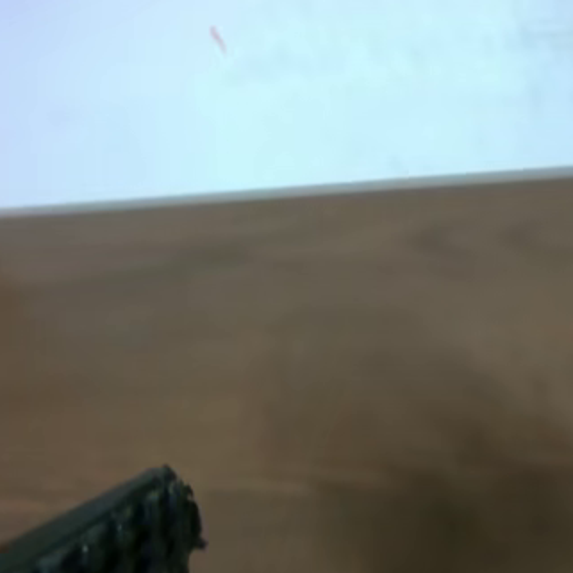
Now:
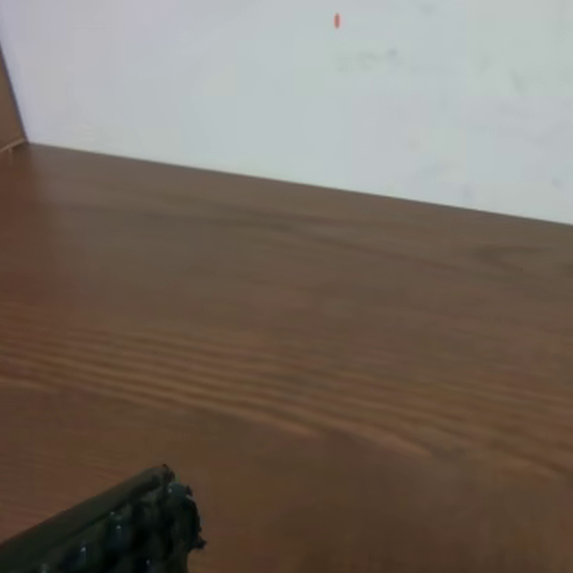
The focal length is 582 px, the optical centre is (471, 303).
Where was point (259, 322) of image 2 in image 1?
[239, 379]
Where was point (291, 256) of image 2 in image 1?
[249, 292]
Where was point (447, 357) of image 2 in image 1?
[408, 375]
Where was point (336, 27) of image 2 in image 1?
[219, 40]
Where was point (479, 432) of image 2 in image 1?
[446, 448]
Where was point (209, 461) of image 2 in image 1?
[234, 535]
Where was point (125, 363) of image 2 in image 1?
[138, 456]
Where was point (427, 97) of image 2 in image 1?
[332, 89]
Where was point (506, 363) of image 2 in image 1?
[460, 366]
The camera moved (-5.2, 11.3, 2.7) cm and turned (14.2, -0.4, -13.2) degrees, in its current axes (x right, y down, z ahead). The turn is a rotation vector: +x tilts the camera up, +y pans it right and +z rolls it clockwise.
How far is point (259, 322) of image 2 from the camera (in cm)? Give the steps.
In image 1: (239, 379)
Lens distortion: small
With the camera's turn undone = (239, 379) rotated by (-14.2, 0.4, 13.2) degrees = (202, 473)
Parallax in y = 473 - 322 = 151 px
Pixels from centre = 473 - 303 = 170 px
Depth = (focal length * move down - pixels from centre * move ahead) / parallax = (582 * 11.3 - 170 * 2.7) / 151 = (6576.6 - 459) / 151 = 6117.6 / 151 = 40.5 cm
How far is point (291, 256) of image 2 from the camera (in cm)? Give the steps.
In image 1: (249, 292)
Lens distortion: small
With the camera's turn undone = (249, 292) rotated by (-14.2, 0.4, 13.2) degrees = (242, 386)
Parallax in y = 386 - 256 = 130 px
Pixels from centre = 386 - 303 = 83 px
Depth = (focal length * move down - pixels from centre * move ahead) / parallax = (582 * 11.3 - 83 * 2.7) / 130 = (6576.6 - 224.1) / 130 = 6352.5 / 130 = 48.9 cm
